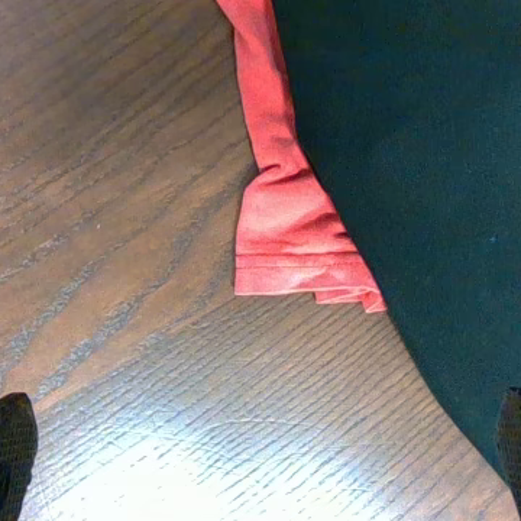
Shift needed to aim at the black garment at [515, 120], excluding any forward motion?
129 mm right, then 36 mm up
The black garment: still ahead of the fingertips after they advance 90 mm in the direction they face? True or false?
true
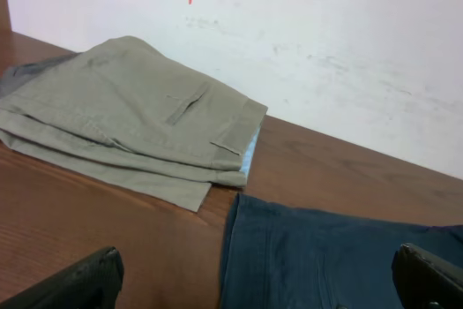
The black garment at [306, 257]: still ahead of the fingertips after they advance 70 mm in the direction they face? True or false?
true
